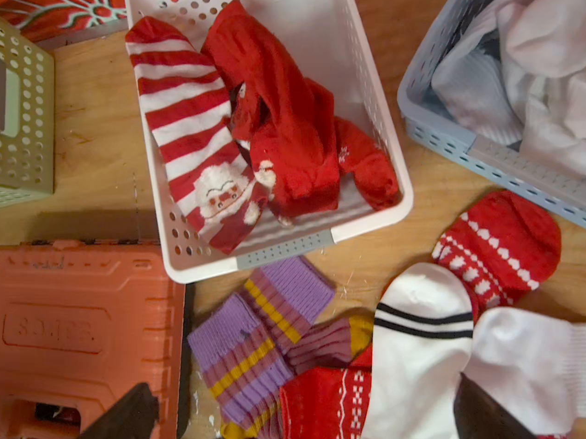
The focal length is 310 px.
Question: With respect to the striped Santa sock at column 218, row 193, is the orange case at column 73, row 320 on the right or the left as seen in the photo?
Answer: Left.

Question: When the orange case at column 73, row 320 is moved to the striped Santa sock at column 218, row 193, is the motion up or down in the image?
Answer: Up.

